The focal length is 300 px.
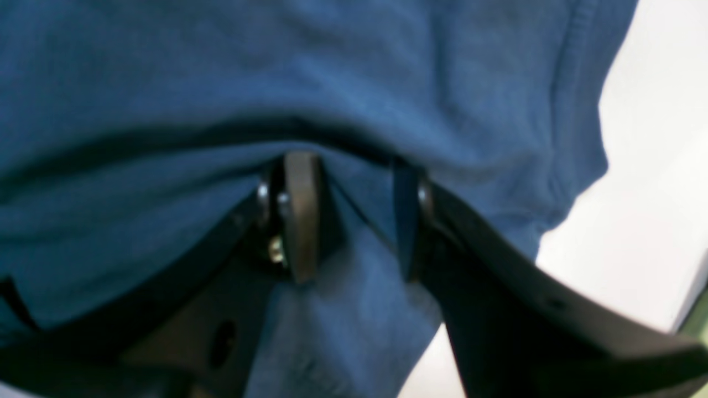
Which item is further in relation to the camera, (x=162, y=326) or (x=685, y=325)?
(x=685, y=325)

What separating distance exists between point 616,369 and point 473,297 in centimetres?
3.1

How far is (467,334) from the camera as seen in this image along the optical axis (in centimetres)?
7.5

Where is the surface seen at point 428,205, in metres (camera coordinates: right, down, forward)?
(0.021, 0.002, 0.084)

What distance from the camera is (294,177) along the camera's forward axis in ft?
0.281

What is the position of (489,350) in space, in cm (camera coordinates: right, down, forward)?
(3.0, 3.4, 6.7)

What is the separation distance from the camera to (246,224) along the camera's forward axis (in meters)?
0.079

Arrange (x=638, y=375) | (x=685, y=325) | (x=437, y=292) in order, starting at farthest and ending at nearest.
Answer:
(x=685, y=325) → (x=437, y=292) → (x=638, y=375)

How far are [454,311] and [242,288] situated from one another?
0.179 feet

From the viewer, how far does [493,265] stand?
0.065 metres

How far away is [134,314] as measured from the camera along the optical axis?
5.3 centimetres

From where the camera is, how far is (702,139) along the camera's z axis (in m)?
0.133

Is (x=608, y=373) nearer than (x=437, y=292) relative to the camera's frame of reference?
Yes

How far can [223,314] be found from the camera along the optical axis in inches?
2.67

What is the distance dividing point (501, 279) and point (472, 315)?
1.6 centimetres

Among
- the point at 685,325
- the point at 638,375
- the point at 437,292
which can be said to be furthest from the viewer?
the point at 685,325

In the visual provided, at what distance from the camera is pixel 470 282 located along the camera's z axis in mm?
71

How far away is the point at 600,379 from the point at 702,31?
164 mm

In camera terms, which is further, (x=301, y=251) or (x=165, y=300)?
(x=301, y=251)

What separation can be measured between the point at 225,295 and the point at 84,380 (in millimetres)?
30

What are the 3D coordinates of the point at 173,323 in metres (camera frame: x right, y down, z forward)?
(-0.032, 0.022, 0.053)

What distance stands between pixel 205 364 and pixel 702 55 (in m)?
0.209

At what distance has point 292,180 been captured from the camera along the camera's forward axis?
8.5cm
